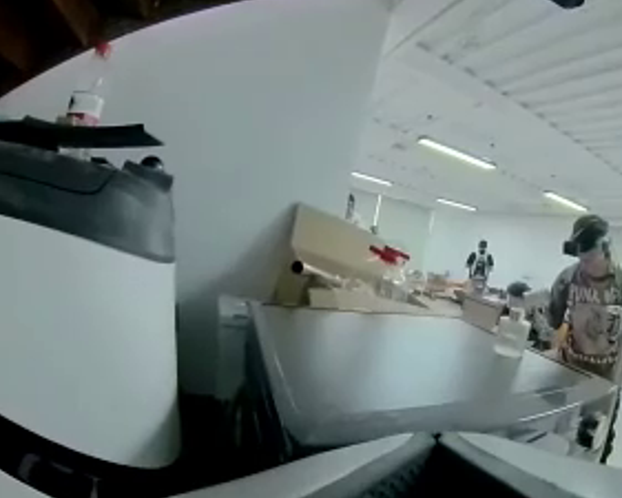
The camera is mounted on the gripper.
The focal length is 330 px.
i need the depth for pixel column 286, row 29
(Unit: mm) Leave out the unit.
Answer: 1543
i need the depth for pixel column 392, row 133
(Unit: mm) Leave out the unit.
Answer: 4140
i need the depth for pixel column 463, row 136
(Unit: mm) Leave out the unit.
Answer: 3626
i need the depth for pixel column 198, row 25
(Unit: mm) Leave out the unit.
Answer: 1431
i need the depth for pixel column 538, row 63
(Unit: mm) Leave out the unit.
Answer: 1915
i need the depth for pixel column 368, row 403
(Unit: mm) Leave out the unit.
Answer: 353
